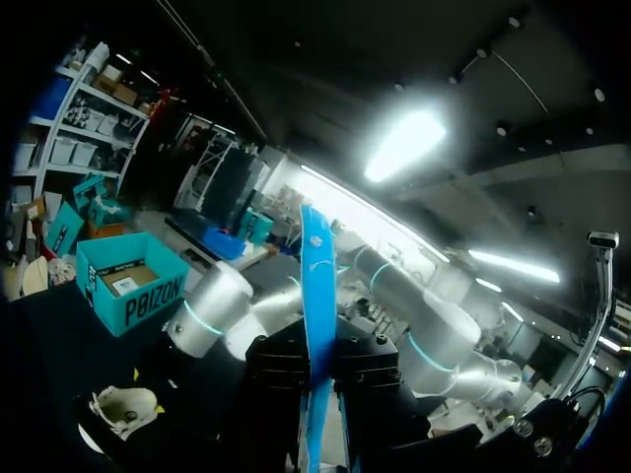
> camera to the spot at 211,317 distance pls
(1) 1.45 m
(2) 3.10 m
(3) 0.68 m
(4) 0.32 m
4
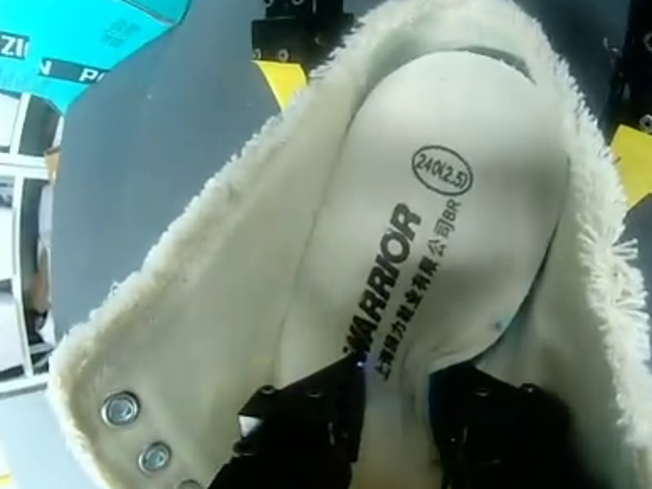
> camera to the printed insole seen at 437,207 distance pls
(1) 0.19 m
(2) 0.09 m
2
